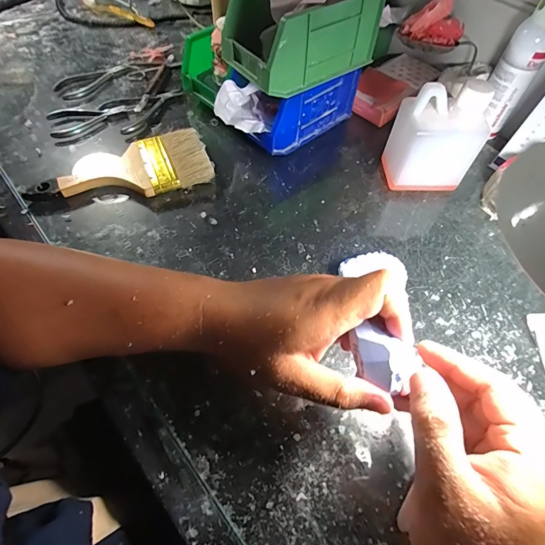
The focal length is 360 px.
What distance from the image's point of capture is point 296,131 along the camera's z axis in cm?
48.8

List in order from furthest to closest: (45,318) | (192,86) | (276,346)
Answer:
(192,86) → (45,318) → (276,346)

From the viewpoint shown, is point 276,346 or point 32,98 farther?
point 32,98

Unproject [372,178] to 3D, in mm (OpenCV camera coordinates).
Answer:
(136, -127, 485)

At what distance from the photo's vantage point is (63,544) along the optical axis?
0.839 feet

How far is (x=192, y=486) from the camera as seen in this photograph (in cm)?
28.9

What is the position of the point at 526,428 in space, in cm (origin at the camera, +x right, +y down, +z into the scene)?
(13.3, 8.2, 18.8)

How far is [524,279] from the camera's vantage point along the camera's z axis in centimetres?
40.7

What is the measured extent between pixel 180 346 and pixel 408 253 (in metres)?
0.282

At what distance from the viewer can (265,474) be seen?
294 mm

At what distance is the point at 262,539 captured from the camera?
0.893 feet

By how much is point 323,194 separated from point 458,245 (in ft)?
0.575

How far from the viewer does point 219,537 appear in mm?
273

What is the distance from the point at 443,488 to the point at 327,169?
1.310 ft

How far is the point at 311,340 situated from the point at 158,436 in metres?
0.171

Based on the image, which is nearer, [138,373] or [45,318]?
[45,318]

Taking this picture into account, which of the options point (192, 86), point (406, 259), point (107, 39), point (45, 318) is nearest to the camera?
point (45, 318)

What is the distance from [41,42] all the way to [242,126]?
466mm

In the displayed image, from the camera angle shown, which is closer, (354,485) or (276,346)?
(276,346)

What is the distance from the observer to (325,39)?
1.313 ft

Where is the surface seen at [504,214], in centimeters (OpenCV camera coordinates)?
(12.6, -3.1, 19.5)

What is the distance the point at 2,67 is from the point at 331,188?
0.588 meters

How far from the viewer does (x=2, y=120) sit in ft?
1.698
